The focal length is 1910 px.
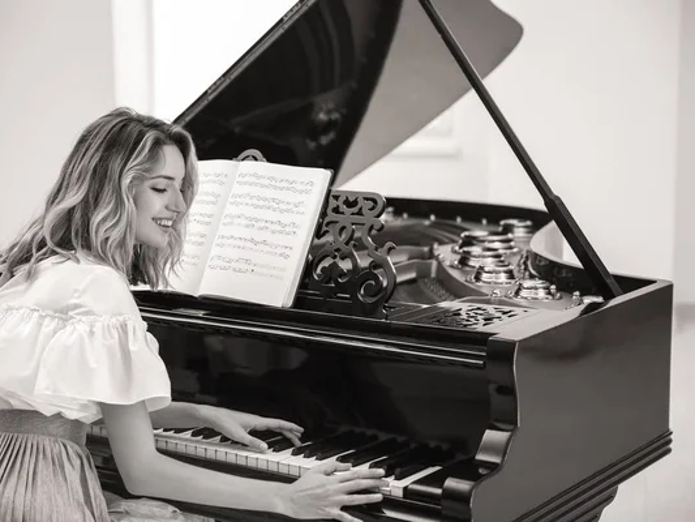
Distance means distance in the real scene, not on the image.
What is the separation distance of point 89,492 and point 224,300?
2.64ft

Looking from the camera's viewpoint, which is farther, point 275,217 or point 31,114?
point 31,114

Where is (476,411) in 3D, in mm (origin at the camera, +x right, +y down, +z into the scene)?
(256, 298, 3784)

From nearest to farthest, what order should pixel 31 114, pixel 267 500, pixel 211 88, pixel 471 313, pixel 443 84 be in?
1. pixel 267 500
2. pixel 471 313
3. pixel 211 88
4. pixel 443 84
5. pixel 31 114

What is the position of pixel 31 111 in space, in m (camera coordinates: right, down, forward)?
(-2.26, -1.07, 13.67)

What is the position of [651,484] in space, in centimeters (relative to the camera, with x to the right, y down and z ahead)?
(119, 87, 748)

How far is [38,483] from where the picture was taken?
11.7 feet

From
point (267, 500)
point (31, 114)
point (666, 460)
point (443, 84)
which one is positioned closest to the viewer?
point (267, 500)

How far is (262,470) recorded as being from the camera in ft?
12.6

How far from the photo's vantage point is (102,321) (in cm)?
353

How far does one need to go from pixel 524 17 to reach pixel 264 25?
2258 mm

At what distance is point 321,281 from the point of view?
414cm

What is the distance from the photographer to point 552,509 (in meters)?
3.82

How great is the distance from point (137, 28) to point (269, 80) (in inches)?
336

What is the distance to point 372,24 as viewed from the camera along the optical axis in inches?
224

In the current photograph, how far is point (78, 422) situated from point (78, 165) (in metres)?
0.51

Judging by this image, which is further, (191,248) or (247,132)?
(247,132)

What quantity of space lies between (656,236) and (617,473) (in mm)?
8198

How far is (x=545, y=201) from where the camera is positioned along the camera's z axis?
443cm

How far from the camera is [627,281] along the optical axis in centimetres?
485

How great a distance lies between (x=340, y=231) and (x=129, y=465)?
951 mm

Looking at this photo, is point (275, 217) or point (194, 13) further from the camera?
point (194, 13)

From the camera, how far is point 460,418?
3.81m
